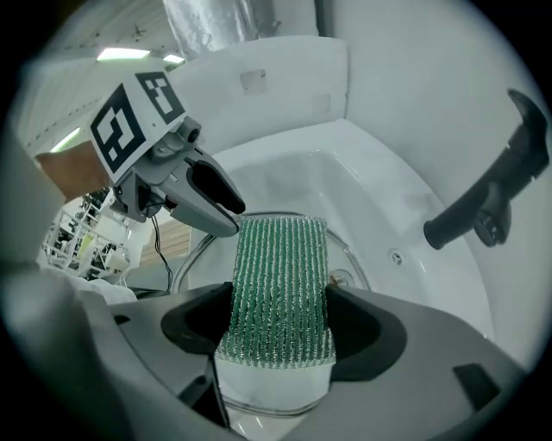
Question: Please report the distance between the lens and point (290, 103). [inches]
Answer: approximately 10.6 in

Question: Guess how far the lid near (350, 254) is from the lens. [inches]
Answer: approximately 9.4 in

Question: Now determine: point (386, 197) or the green scouring sponge near (280, 283), which is farther from the camera?
Answer: point (386, 197)

Question: Of point (262, 253) and point (305, 207), which lies nearer to the camera?
Answer: point (262, 253)

Question: Need to know if point (241, 336) is further from the camera than point (225, 135). Yes or no?
Answer: no

Question: Along the viewing direction, how far away is point (302, 121)? [inches]
Answer: approximately 12.3 in

Question: Compute the norm of the vector from point (302, 121) to point (262, 253). [inches]
Answer: approximately 15.1 in

